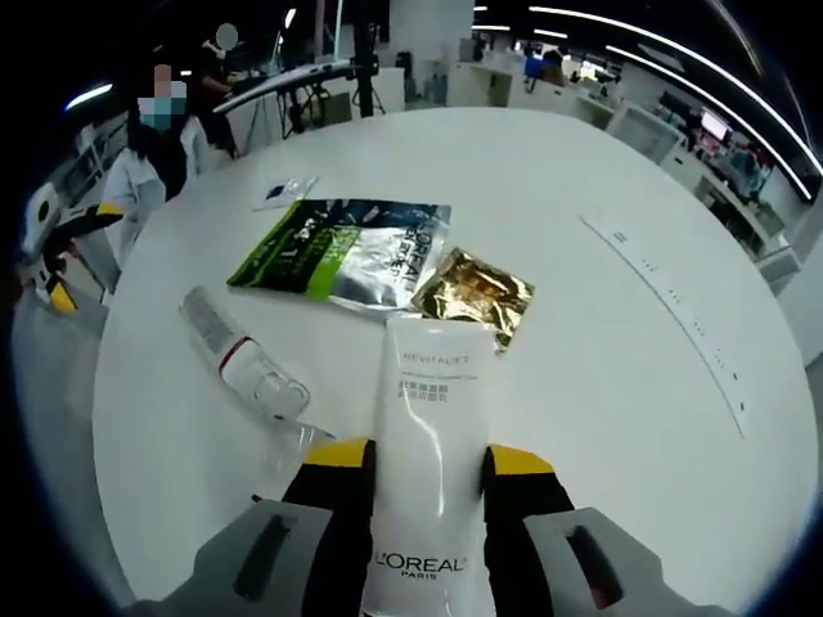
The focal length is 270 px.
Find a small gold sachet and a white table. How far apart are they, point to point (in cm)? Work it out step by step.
Small gold sachet: pixel (473, 293), depth ≈ 17.3 cm
White table: pixel (617, 424), depth ≈ 12.7 cm
Offset across the image ≈ 11.9 cm
Depth offset = 17.3 − 12.7 = 4.6 cm
Straight-line distance = √(offset across the image² + depth offset²) = √(11.9² + 4.6²) = 12.8 cm
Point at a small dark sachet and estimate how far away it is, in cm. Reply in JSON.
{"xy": [286, 193], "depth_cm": 25.3}
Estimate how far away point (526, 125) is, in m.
0.43
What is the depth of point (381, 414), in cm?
12.6
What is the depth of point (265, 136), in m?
1.14
